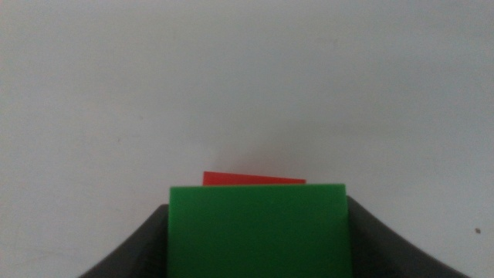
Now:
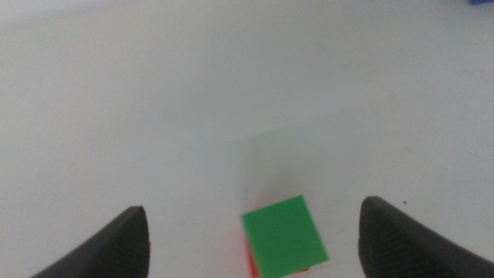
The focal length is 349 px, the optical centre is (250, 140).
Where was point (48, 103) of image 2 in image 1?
out of view
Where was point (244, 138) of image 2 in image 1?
[254, 38]
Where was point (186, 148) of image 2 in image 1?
[163, 24]
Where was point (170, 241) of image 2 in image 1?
[89, 149]
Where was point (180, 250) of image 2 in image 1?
[97, 168]
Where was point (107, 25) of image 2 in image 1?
out of view
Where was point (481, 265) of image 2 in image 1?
on the gripper
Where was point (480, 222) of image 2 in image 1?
out of view
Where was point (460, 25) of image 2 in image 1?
out of view
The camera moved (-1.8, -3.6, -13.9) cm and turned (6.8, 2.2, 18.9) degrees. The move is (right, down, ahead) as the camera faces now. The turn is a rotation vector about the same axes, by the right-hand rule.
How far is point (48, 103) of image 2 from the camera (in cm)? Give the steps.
Same point in image 1: out of view, so can't triangulate
Depth by eye ≈ 41.9 cm
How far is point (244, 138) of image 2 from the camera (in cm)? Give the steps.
Same point in image 1: (254, 38)
Lens distortion: small
Corrected for the turn = (254, 38) rotated by (-6.8, -2.2, -18.9) degrees = (215, 87)
Shift in y = 87 - 138 = -51 px
Pixels from centre = 87 - 140 = -53 px
Depth = (focal length · move down - pixels from centre · move ahead) / shift = (349 · (-3.6) - (-53) · (-13.9)) / (-51) = (-1256.4 - 736.7) / (-51) = -1993.1 / (-51) = 39.1 cm
